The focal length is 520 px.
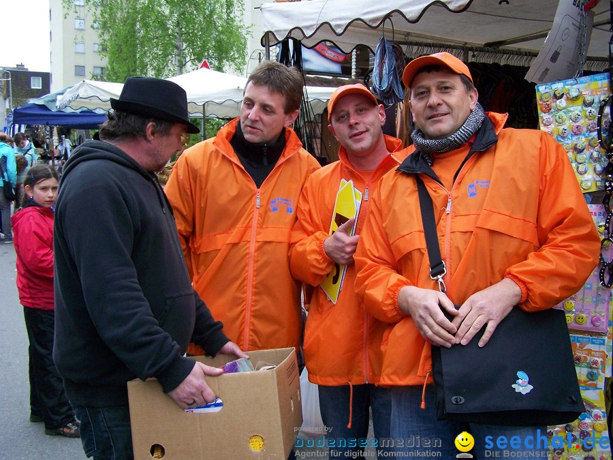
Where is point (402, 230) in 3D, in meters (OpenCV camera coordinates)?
(0.36, 0.00, 1.99)

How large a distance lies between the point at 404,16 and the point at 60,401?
3.59 meters

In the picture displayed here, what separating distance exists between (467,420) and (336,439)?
918 mm

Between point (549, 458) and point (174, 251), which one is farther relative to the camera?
point (549, 458)

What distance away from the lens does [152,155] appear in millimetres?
2010

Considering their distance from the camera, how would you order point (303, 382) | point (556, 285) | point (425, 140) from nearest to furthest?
point (556, 285)
point (425, 140)
point (303, 382)

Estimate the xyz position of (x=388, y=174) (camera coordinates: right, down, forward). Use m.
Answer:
(0.34, -0.23, 2.18)

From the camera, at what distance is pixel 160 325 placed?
1938mm

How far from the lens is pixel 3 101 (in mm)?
44156

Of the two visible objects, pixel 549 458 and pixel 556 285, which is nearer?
pixel 556 285

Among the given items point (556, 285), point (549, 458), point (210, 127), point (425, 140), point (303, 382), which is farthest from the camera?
point (210, 127)

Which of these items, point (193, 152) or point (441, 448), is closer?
point (441, 448)

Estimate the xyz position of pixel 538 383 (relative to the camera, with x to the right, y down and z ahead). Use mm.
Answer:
(740, 489, 1667)

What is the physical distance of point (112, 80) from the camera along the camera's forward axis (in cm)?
2816

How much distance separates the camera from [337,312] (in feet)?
7.76

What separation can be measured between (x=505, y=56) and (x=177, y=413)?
14.4 feet

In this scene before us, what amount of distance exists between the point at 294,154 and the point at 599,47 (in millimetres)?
3711

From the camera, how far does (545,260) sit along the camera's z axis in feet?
5.78

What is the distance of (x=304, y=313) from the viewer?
3.37 meters

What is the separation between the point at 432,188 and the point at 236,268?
40.9 inches

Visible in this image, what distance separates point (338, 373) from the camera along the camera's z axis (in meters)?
2.34

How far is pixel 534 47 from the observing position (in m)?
4.79

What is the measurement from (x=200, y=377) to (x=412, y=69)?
145 centimetres
